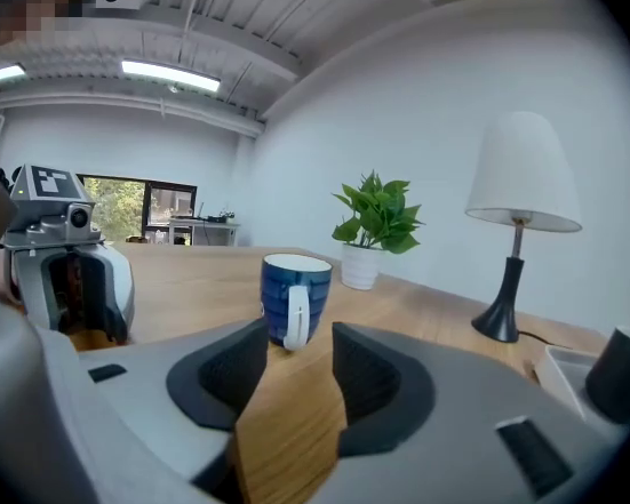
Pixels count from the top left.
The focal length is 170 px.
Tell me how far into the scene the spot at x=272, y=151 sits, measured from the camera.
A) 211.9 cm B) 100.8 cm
A
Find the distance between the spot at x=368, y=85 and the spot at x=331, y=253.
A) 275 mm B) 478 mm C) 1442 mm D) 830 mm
C
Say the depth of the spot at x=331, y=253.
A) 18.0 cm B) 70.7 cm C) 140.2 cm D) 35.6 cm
C
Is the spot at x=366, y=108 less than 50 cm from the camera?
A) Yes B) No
B
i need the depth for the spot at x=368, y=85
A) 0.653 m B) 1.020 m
B
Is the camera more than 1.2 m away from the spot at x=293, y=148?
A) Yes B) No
A
